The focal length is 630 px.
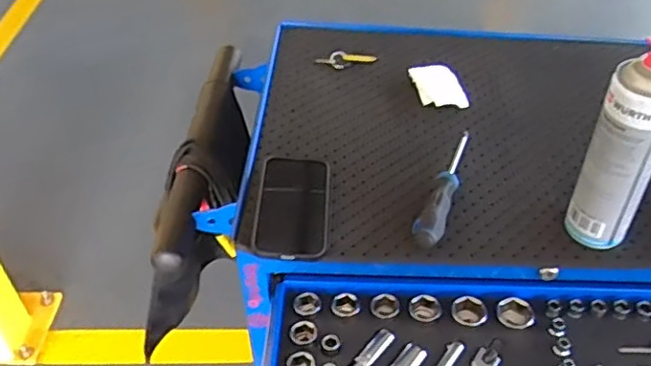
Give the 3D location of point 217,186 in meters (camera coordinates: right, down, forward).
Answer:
(-0.130, 0.006, 0.806)

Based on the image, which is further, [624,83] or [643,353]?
[643,353]

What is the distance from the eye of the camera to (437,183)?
72.5cm

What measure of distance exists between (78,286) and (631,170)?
1681 mm

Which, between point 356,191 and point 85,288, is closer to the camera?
point 356,191

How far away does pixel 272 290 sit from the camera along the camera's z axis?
2.362 ft

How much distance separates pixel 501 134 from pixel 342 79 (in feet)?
0.78

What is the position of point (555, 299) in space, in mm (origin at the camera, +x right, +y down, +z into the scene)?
(265, 133, 695)

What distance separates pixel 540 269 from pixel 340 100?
359 millimetres

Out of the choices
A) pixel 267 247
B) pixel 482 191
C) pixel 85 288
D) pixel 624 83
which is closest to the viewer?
pixel 624 83

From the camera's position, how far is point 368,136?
80.4 centimetres

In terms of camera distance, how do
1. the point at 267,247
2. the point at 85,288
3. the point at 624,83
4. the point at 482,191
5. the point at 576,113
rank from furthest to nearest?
1. the point at 85,288
2. the point at 576,113
3. the point at 482,191
4. the point at 267,247
5. the point at 624,83

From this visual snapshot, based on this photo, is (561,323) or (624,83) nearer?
(624,83)

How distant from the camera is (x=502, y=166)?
76.1cm

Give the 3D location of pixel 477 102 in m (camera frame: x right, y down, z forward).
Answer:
(0.208, -0.109, 0.852)

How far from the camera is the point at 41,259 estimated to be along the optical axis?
2.00 metres

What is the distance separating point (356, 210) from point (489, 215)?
0.15 m

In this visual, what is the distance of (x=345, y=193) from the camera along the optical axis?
722 millimetres

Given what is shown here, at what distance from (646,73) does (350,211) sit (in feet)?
1.07

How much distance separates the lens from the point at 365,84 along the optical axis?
89.3 cm

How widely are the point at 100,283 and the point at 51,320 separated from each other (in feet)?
0.53

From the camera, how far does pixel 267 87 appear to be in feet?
2.94

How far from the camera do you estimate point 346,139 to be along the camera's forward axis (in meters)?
0.80
